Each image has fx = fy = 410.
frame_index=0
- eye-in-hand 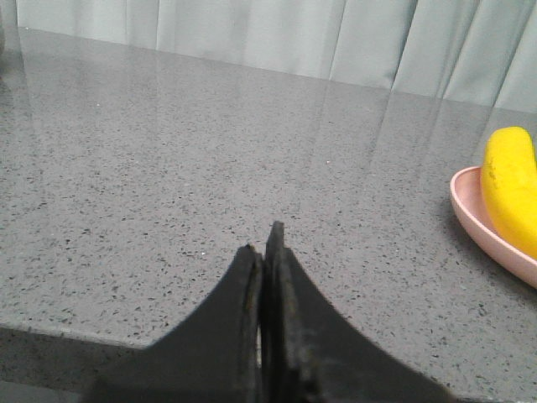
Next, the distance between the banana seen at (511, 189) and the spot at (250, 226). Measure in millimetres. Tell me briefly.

Around 187 mm, point to point.

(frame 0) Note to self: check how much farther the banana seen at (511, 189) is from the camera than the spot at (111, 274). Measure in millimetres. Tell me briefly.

The banana seen at (511, 189) sits 78 mm further back.

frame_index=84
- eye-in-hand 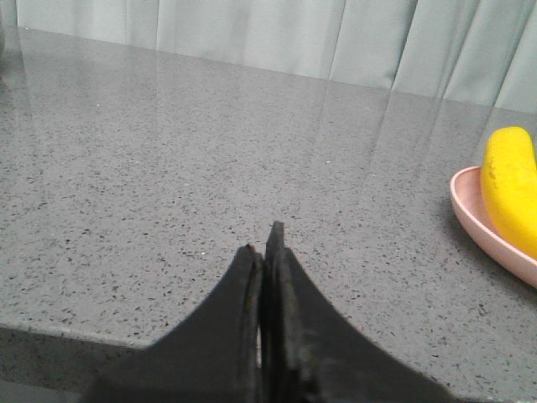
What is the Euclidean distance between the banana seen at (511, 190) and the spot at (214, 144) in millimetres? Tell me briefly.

Just about 250 mm.

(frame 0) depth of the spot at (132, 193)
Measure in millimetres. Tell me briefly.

Roughly 291 mm.

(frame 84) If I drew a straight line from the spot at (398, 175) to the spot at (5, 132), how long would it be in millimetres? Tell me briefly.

Estimated: 350 mm.

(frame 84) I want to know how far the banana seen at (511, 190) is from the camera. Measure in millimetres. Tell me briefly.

Approximately 293 mm.

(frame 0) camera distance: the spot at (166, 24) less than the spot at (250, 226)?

no

